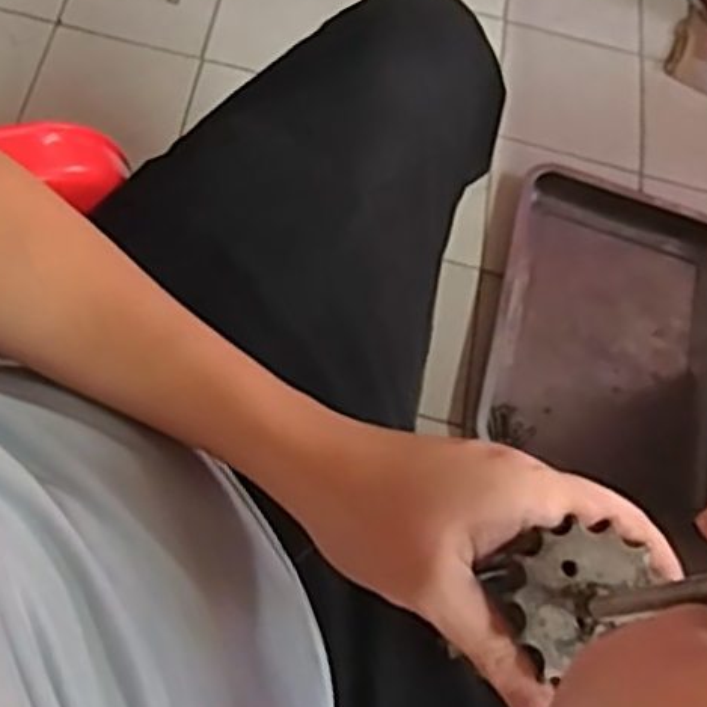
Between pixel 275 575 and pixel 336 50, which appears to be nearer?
pixel 275 575

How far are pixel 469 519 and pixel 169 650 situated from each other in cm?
11.2

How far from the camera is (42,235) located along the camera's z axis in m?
0.355

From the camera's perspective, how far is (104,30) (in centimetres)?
110.3

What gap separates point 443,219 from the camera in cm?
59.5

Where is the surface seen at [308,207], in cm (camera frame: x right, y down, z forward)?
(-2.5, -7.8, 48.3)

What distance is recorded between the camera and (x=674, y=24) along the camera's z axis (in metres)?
1.316

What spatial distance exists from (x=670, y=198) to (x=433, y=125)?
73.4 centimetres

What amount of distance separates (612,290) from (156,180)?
0.774 meters

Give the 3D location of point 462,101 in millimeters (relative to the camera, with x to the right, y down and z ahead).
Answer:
(71, -168, 605)

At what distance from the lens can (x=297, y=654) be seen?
384 mm

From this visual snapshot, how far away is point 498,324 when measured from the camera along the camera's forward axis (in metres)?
1.115

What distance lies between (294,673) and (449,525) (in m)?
0.093

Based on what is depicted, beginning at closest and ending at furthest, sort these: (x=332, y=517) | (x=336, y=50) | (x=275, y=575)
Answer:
(x=332, y=517) < (x=275, y=575) < (x=336, y=50)

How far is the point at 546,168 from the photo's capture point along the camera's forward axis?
1176 millimetres

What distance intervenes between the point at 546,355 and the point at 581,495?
0.773 metres

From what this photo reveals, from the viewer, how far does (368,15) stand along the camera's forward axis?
0.613m

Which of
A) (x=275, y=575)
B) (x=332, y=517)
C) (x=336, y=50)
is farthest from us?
(x=336, y=50)

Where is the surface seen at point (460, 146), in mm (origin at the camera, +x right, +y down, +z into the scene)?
(70, -138, 612)

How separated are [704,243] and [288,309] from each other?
86.3 centimetres

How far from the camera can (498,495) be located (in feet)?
1.110
